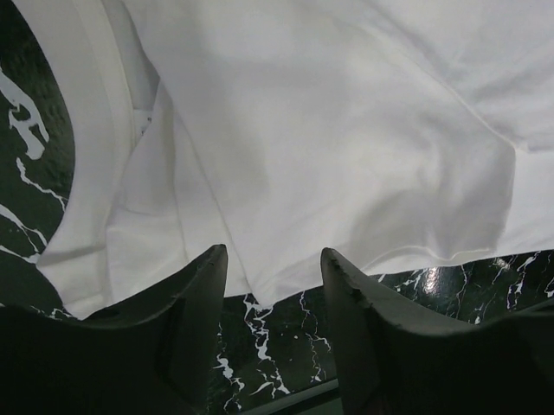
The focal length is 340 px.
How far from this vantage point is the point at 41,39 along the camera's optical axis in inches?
5.35

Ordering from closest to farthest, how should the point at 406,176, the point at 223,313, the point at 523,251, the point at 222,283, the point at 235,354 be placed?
1. the point at 222,283
2. the point at 406,176
3. the point at 223,313
4. the point at 235,354
5. the point at 523,251

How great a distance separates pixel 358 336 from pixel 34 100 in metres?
0.164

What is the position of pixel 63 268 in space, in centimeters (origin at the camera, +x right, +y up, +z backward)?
(-11.5, -3.1, -17.9)

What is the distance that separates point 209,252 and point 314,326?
0.617ft

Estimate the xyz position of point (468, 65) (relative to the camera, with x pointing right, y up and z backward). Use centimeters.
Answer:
(11.1, 8.5, -19.4)

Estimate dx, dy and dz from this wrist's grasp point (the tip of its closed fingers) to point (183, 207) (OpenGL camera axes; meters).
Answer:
(-0.047, 0.021, -0.024)

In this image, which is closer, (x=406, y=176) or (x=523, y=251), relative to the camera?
(x=406, y=176)

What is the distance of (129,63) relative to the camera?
151mm

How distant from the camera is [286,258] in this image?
0.727 feet

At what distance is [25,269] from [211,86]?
14.4 cm

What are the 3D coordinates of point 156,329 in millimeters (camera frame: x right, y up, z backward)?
(-23, -23, -64)

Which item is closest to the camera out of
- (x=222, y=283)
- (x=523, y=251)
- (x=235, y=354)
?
(x=222, y=283)

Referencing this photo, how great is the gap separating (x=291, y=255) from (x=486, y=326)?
0.601ft

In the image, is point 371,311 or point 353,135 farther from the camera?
point 353,135

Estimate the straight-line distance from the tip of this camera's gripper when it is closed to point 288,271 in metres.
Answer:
0.083

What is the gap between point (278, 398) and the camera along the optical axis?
33.0cm

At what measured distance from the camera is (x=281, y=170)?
186mm

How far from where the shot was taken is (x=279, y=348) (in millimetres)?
290

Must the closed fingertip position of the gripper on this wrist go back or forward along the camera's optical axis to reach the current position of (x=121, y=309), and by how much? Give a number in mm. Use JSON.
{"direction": "back", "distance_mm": 73}

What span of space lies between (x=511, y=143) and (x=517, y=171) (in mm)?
35

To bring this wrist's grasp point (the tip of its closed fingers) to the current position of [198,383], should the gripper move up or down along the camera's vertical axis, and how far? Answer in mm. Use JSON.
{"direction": "down", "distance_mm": 32}

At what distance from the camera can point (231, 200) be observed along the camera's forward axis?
0.184 m

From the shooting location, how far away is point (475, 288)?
0.338 meters

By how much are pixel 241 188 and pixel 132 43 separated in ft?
0.276

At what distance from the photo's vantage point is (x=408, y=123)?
0.193 meters
